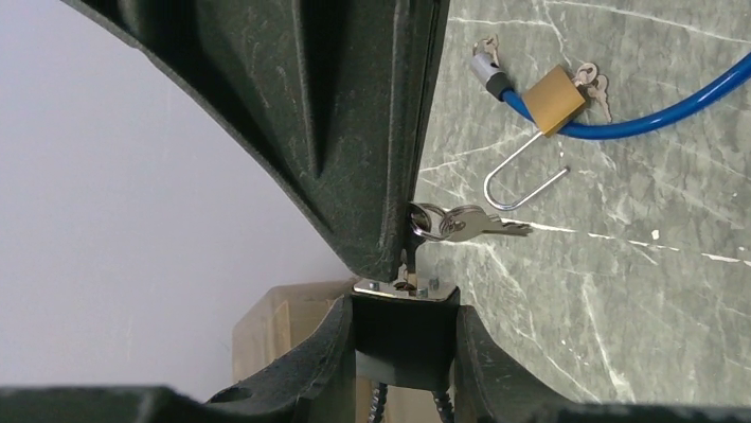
Give me the width of the brass padlock at (555,101), please. Reply in plain English.
I'd say 1.8 inches.
What is the direct line distance between the brass padlock at (555,101) and the silver key at (467,223)? Reply in plain English.
Around 12.5 inches.
Report the depth value at the brass padlock at (555,101). Reply in plain English.
Roughly 16.2 inches.
